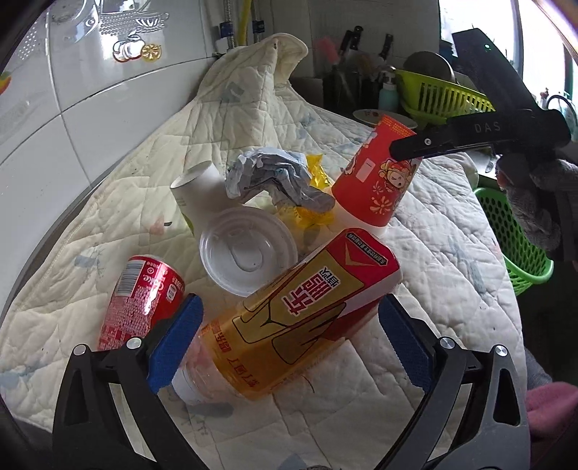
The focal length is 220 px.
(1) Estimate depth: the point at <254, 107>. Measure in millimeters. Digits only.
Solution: 331
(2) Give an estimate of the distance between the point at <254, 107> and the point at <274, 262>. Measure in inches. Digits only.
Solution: 10.6
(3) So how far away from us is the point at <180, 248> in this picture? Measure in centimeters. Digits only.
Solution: 25.2
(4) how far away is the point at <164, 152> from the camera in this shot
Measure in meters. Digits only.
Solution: 0.270
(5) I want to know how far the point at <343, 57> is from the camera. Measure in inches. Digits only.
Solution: 26.1
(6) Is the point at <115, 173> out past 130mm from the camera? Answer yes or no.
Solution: Yes
